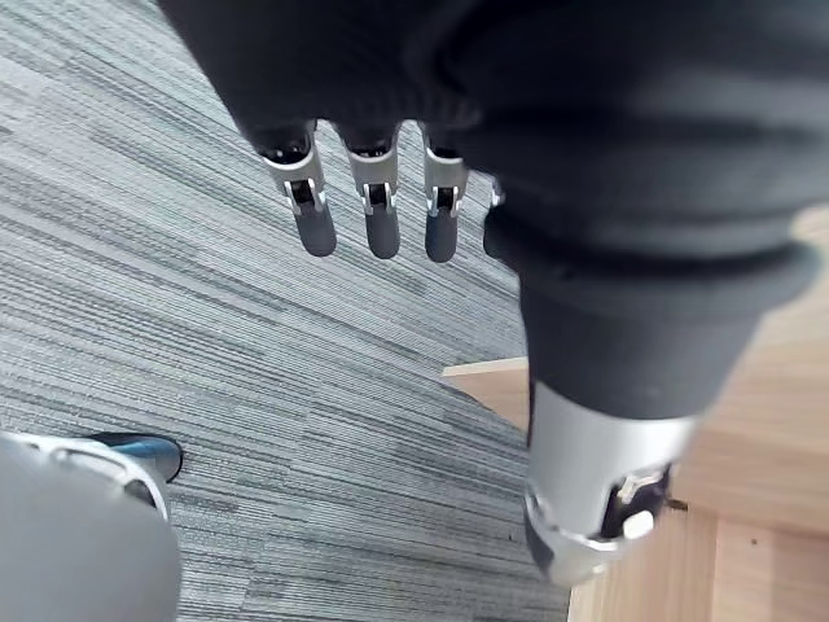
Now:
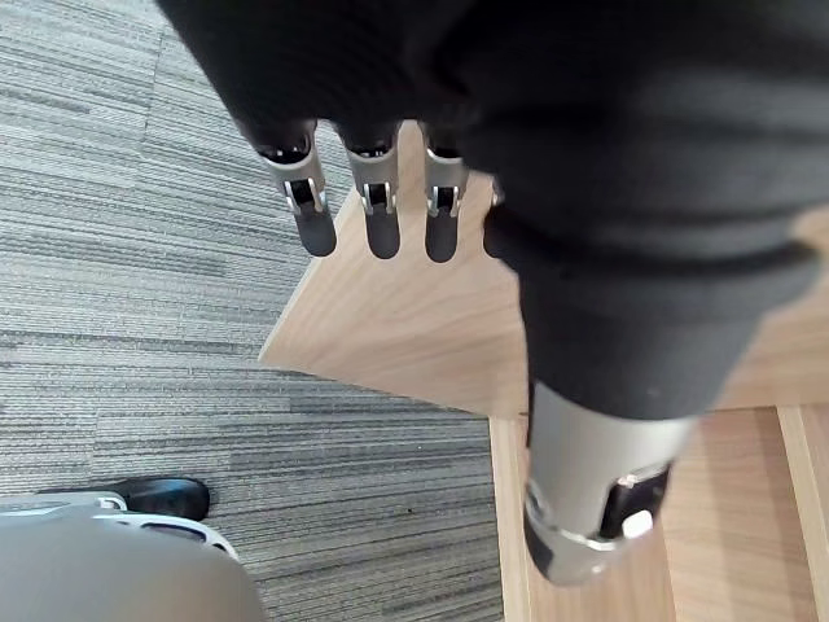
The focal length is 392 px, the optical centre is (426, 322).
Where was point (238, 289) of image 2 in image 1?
[429, 308]
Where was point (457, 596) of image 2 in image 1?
out of view
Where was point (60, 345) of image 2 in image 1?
[309, 317]
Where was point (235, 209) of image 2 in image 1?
hidden
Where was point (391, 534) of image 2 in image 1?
[492, 552]
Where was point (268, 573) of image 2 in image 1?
[401, 550]
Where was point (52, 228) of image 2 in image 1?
hidden
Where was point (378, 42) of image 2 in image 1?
on the gripper
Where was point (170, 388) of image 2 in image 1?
[369, 373]
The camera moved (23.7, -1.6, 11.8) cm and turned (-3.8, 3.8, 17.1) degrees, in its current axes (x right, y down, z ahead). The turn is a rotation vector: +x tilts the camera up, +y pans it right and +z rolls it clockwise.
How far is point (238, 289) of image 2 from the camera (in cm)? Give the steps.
In image 1: (429, 308)
Lens distortion: small
With the camera's turn undone = (429, 308) rotated by (3.8, -3.8, -17.1) degrees = (395, 286)
Disparity in x = 395 - 238 = 157 px
Pixels from centre = 395 - 426 = -31 px
Depth = (focal length * move right - pixels from centre * move ahead) / disparity = (392 * 23.7 - (-31) * 11.8) / 157 = (9290.4 - (-365.8)) / 157 = 9656.2 / 157 = 61.5 cm
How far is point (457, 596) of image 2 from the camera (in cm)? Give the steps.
In image 1: out of view, so can't triangulate
Estimated depth ~ 65.6 cm
